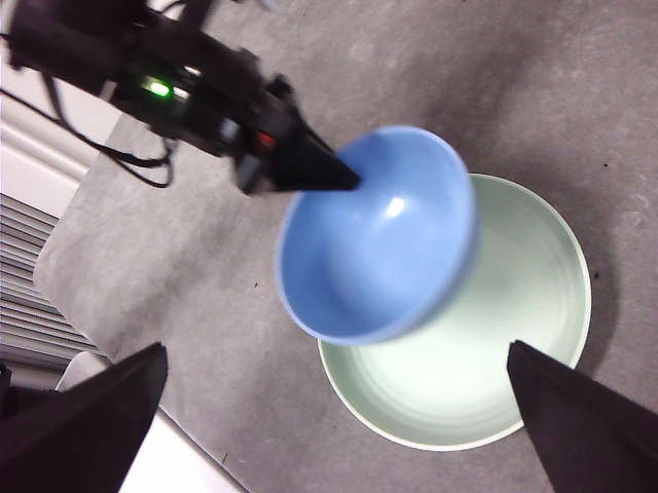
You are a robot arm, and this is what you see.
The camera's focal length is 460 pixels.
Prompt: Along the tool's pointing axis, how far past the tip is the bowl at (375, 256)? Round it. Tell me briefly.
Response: The approach-axis offset between the TCP and the bowl at (375, 256) is 20cm.

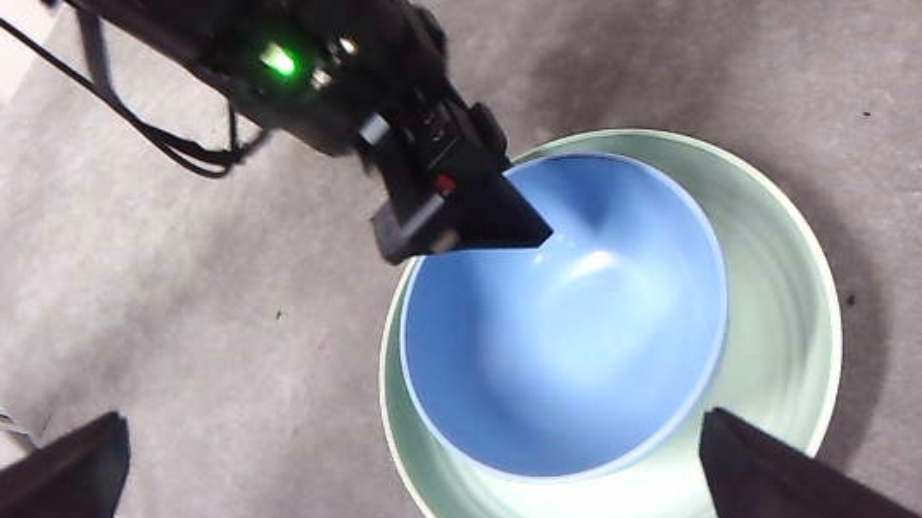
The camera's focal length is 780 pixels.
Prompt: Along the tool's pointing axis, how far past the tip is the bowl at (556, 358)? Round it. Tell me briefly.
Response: The approach-axis offset between the TCP and the bowl at (556, 358) is 20cm.

